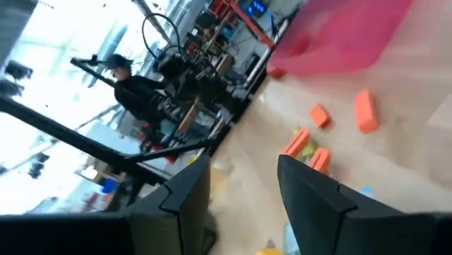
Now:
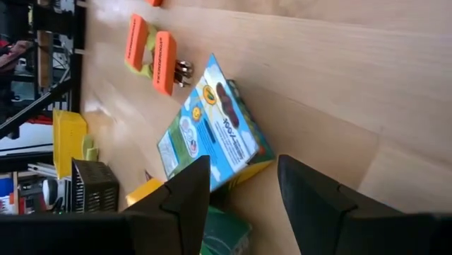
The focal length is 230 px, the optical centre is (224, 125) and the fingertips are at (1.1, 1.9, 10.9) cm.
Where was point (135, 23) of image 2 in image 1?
[302, 134]
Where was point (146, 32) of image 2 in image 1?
[306, 142]
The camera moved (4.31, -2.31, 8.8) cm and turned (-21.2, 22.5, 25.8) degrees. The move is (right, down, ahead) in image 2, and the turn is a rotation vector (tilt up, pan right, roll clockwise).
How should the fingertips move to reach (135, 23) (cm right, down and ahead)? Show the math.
Match in image 1: (302, 134)
Lens distortion: small
Corrected for the turn = (302, 134) rotated by (21.2, -22.5, -25.8) degrees = (189, 34)
Shift in x = 189 - 135 = 54 px
Pixels from centre = 189 - 224 = -35 px
Depth = (focal length * move right - pixels from centre * move ahead) / shift = (230 * 4.31 - (-35) * 8.8) / 54 = (991.3 - (-308)) / 54 = 1299.3 / 54 = 24.1 cm
Right of the camera = (x - centre x) * depth / focal length = (135 - 224) * 24.1 / 230 = -9.3 cm
Down from the camera = (y - centre y) * depth / focal length = (23 - 125) * 24.1 / 230 = -10.7 cm
Offset = (right, down, depth) - fingertips = (-9.3, -10.7, 24.1) - (1.1, 1.9, 10.9) = (-10.4, -12.6, 13.2) cm
Is that point where the fingertips would close? no
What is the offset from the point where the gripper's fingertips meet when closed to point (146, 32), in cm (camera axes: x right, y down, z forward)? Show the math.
Match in image 1: (306, 142)
Lens distortion: small
Corrected for the turn = (306, 142) rotated by (21.2, -22.5, -25.8) degrees = (196, 40)
Shift in x = 196 - 146 = 50 px
Pixels from centre = 196 - 224 = -28 px
Depth = (focal length * move right - pixels from centre * move ahead) / shift = (230 * 4.31 - (-28) * 8.8) / 50 = (991.3 - (-246.4)) / 50 = 1237.7 / 50 = 24.8 cm
Right of the camera ~ -8.5 cm
Down from the camera ~ -10.2 cm
Offset = (right, down, depth) - fingertips = (-8.5, -10.2, 24.8) - (1.1, 1.9, 10.9) = (-9.6, -12.1, 13.9) cm
Is that point where the fingertips would close? no
